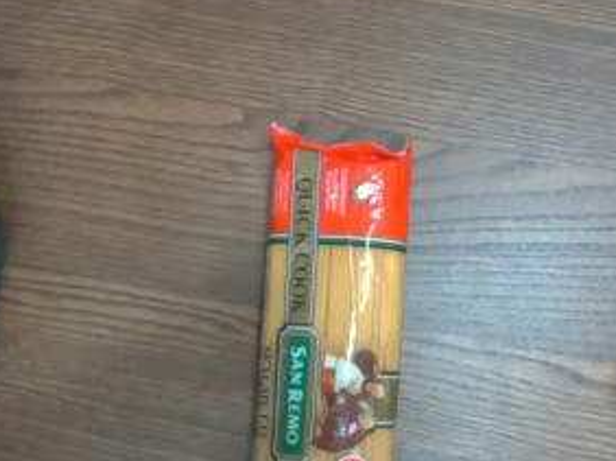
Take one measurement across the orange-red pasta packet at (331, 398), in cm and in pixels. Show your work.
Real size ≈ 8.2 cm
Opposite edges: (258, 394), (395, 402)
Apparent size = √((395 − 258)² + (402 − 394)²) = 137 px
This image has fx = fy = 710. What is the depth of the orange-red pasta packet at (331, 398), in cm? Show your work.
Distance = focal length × real size ÷ apparent size = 710 × 8.2 ÷ 137 = 42.5 cm
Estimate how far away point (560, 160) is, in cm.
45.2
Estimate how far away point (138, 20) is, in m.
0.453
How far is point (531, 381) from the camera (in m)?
0.445
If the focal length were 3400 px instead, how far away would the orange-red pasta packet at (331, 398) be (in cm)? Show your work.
Distance = focal length × real size ÷ apparent size = 3400 × 8.2 ÷ 137 = 203.5 cm
